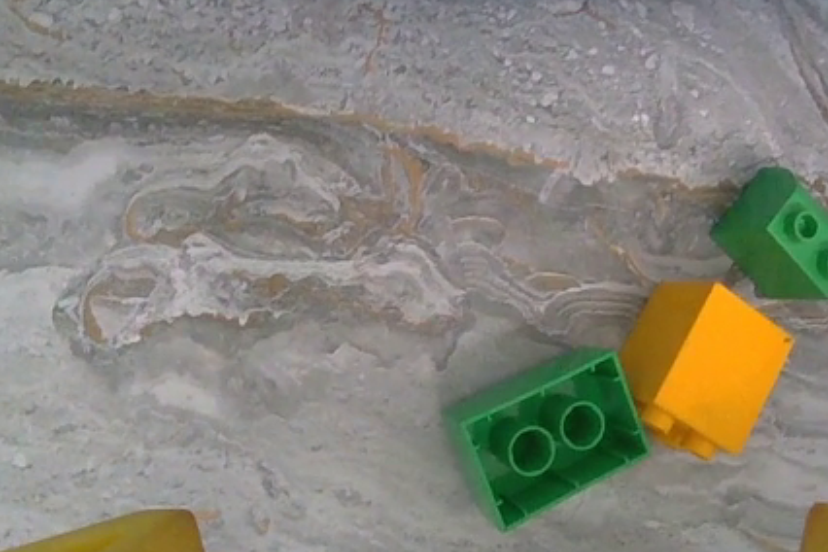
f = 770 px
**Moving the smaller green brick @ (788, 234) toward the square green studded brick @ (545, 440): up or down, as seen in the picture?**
Down.

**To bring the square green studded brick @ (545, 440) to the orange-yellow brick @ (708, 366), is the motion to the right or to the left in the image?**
Right.

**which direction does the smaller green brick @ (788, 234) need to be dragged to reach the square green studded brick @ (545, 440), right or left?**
Left.

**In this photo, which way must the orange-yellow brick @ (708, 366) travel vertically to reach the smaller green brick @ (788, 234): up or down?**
Up.

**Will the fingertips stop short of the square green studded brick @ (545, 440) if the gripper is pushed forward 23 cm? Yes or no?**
No.

